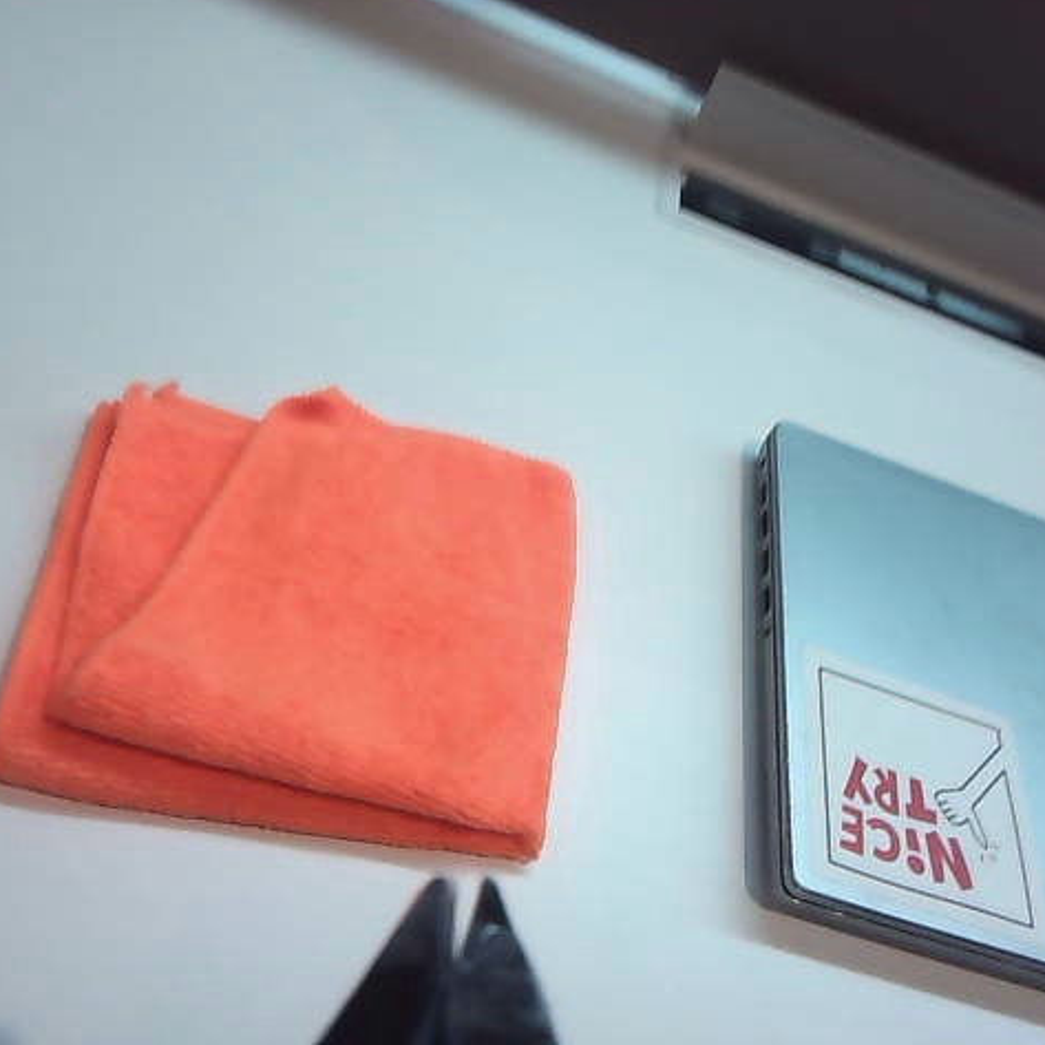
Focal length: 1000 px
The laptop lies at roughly 39.3cm from the camera.
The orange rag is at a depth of 31.3cm.
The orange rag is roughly 16.4cm across.
